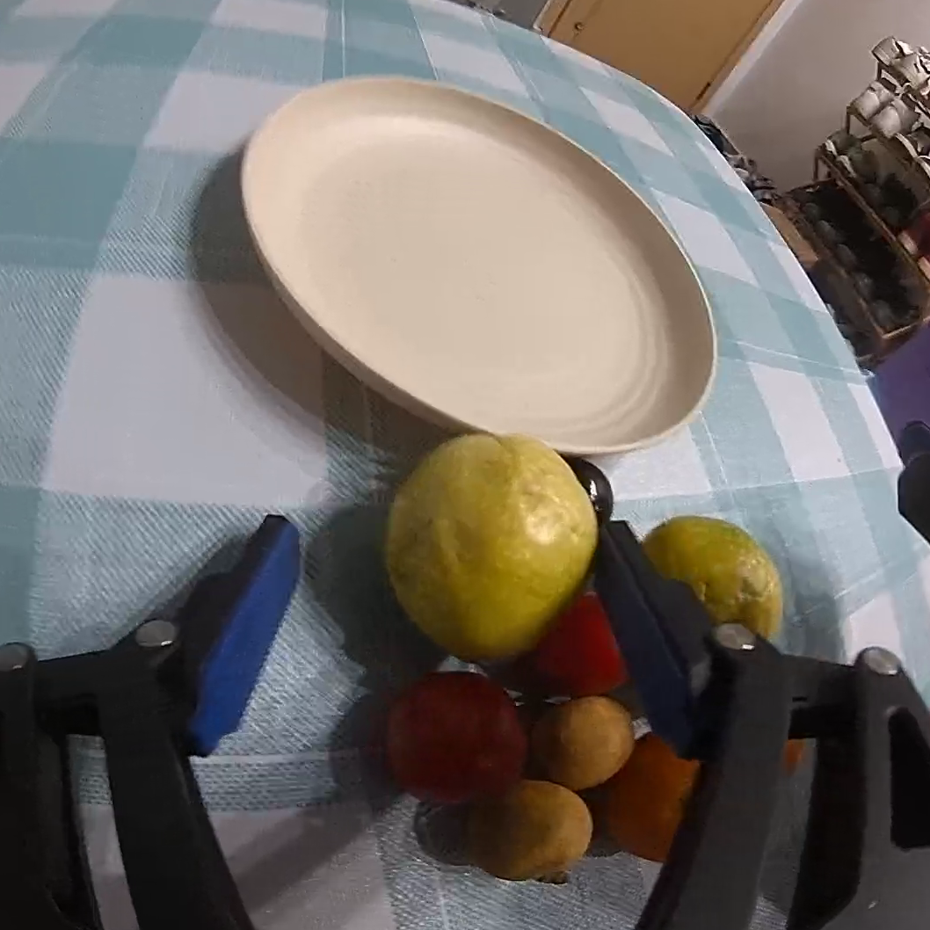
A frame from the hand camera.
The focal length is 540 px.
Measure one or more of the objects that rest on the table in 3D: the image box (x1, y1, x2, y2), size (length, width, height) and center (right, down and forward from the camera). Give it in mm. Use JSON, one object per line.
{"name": "yellow green round fruit", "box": [386, 434, 597, 662], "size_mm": [41, 39, 47], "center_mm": [-1, 21, 121]}

